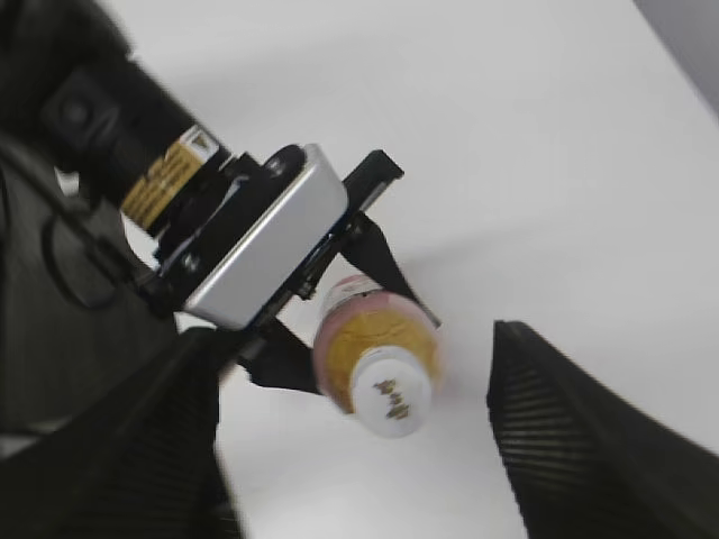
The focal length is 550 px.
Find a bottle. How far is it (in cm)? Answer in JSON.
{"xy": [375, 356], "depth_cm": 20.4}
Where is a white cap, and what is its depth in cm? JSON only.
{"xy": [390, 381], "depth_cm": 19.3}
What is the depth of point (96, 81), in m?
0.23
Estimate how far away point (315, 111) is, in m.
0.55
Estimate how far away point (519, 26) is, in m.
0.59
